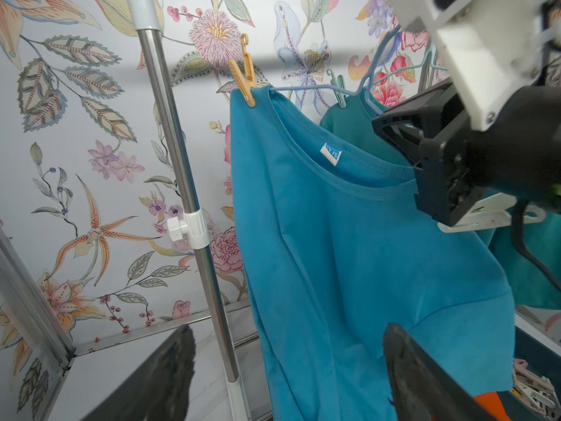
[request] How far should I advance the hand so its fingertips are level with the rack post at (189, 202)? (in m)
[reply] About 0.206 m along the axis.
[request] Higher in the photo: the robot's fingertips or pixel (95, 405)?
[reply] In the photo, the robot's fingertips appear higher than pixel (95, 405).
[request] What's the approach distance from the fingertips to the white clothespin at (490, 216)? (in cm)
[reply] About 9.1 cm along the axis.
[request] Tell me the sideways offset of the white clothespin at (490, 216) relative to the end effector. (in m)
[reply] I'd say 0.148 m right.
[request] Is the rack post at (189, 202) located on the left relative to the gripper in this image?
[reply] Yes
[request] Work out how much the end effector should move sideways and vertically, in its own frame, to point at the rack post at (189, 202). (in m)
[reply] You'd move 0.126 m left and 0.046 m down.
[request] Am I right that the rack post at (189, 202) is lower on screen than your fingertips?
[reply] No.
